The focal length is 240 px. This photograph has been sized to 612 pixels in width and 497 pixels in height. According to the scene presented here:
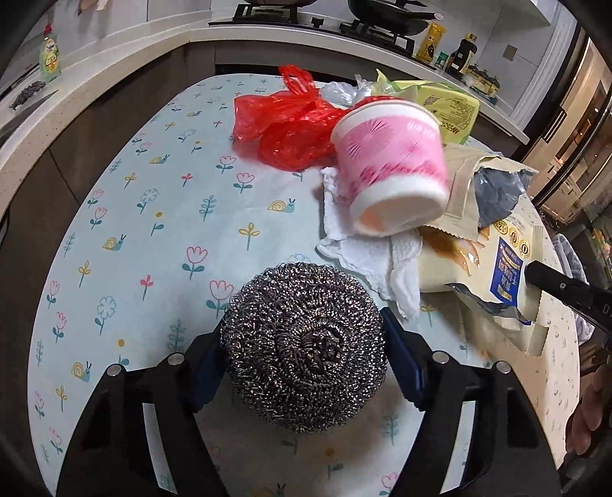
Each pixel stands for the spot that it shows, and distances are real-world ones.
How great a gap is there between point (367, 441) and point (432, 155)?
176 millimetres

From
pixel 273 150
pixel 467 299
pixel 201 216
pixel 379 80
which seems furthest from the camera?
pixel 379 80

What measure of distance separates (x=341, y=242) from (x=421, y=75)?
68.9 cm

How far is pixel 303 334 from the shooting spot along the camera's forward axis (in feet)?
0.28

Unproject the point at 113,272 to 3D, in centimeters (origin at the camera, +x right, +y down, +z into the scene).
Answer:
(-13.4, 1.6, 12.2)

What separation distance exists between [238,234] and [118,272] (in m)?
0.09

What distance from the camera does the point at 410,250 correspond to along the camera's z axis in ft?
0.47

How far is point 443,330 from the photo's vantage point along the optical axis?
0.14 metres

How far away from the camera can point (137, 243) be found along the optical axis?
138mm

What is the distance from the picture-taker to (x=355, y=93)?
11.08 inches

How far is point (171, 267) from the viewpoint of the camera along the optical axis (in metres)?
0.13

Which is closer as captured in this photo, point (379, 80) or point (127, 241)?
point (127, 241)

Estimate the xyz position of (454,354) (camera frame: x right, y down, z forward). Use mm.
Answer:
(107, 77, 132)

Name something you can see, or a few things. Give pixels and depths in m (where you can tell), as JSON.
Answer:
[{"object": "red plastic bag", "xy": [290, 126], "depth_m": 0.178}, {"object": "steel wool scrubber", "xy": [303, 346], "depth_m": 0.084}, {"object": "flowered tablecloth", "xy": [160, 213], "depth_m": 0.154}, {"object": "green dish soap bottle", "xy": [50, 57]}]

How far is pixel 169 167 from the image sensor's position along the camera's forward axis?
0.18 meters

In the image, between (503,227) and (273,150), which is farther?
(273,150)

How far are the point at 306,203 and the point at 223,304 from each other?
9.8 centimetres

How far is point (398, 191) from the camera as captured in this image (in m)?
0.12
